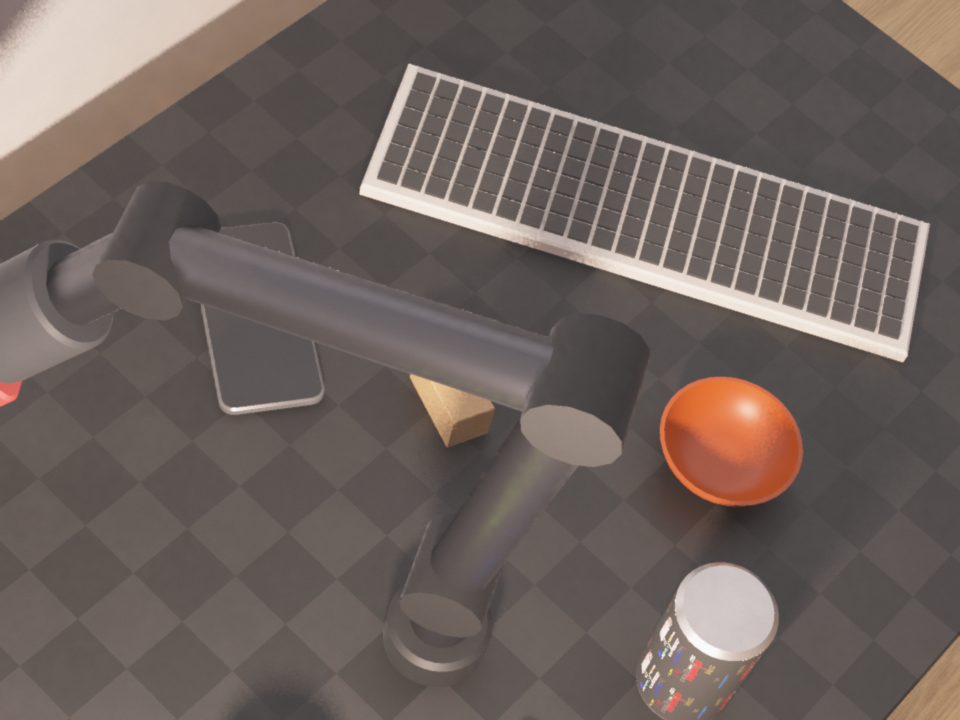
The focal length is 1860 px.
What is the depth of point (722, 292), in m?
1.413
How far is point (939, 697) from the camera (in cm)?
194.7
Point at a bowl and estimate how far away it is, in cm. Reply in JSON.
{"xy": [731, 441], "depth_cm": 135.7}
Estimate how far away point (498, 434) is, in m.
1.336
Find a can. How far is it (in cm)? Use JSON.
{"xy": [706, 642], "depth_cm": 114.0}
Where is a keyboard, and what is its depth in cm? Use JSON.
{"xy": [650, 211], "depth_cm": 144.3}
